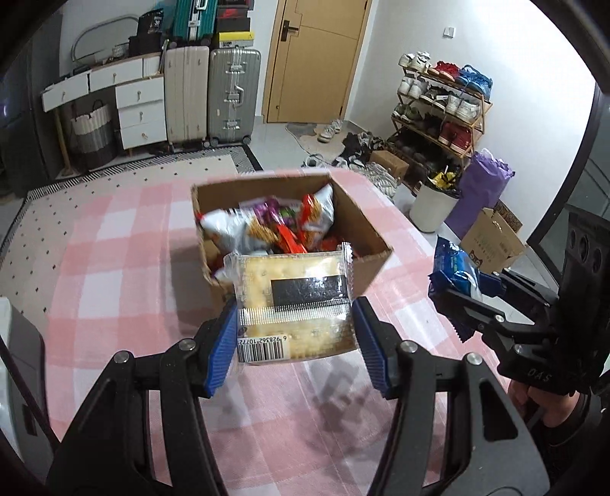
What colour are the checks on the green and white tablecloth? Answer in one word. Pink
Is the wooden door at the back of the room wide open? No, the wooden door is closed.
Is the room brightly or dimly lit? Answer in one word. Brightly
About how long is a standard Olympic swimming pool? 50 metres
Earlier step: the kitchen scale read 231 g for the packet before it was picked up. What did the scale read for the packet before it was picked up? 231 g
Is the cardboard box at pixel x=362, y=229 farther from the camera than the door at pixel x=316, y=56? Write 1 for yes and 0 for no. 0
